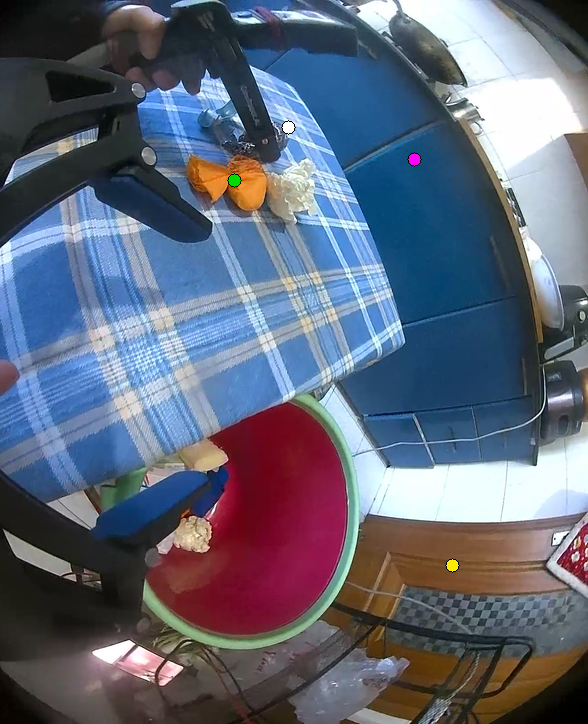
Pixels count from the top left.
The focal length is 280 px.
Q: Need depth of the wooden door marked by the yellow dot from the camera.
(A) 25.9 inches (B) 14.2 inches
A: (A)
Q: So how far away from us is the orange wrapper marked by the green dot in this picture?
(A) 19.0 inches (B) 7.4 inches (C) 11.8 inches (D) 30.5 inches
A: (B)
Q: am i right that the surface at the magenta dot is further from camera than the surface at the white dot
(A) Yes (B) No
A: (A)
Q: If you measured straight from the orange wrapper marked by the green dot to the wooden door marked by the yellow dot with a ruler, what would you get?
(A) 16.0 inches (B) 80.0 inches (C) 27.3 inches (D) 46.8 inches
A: (D)
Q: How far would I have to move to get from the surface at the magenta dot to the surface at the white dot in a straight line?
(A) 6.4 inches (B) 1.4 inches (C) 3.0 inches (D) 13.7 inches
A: (D)
